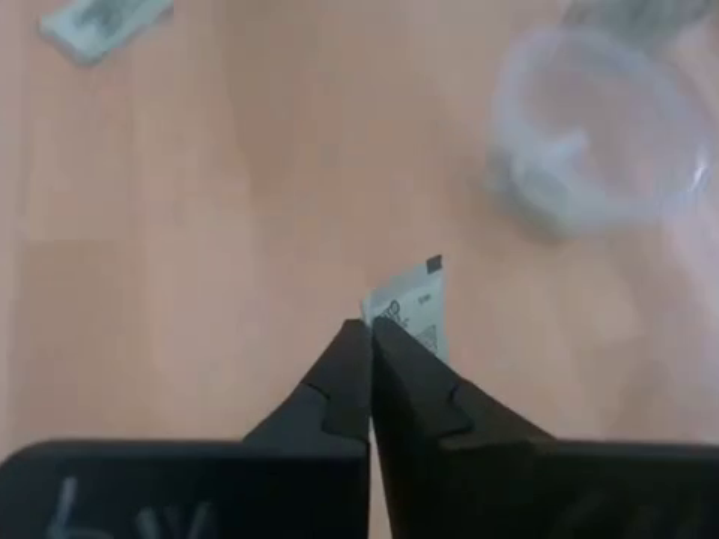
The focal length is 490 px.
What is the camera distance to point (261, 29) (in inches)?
10.43

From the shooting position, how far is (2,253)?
0.176m

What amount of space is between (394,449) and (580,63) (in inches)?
10.09

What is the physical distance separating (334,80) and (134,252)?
14.5 centimetres

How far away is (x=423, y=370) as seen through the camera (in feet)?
0.256

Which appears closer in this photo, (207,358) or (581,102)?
(207,358)

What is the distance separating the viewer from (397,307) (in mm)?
107

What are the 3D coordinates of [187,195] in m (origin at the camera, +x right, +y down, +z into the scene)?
(-0.077, -0.033, 0.211)

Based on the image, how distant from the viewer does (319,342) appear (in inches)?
8.07

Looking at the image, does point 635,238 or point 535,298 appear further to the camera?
point 635,238

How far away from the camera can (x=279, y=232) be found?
218 mm

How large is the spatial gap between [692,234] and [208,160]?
0.283 m

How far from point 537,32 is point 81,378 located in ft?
1.134

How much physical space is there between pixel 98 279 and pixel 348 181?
0.123m

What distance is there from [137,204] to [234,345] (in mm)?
75

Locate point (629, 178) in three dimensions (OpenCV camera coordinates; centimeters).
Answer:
(14.2, -4.8, 26.9)

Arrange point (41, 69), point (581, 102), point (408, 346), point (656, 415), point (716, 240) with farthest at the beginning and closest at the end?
point (716, 240), point (581, 102), point (656, 415), point (41, 69), point (408, 346)

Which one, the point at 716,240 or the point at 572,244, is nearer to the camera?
the point at 572,244

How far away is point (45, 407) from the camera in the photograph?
0.530 ft

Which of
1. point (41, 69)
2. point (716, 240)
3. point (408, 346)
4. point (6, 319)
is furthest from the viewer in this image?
point (716, 240)

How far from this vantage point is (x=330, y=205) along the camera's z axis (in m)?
0.233

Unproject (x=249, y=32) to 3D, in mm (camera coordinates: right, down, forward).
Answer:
(-61, -130, 262)

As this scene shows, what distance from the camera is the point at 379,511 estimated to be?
192mm
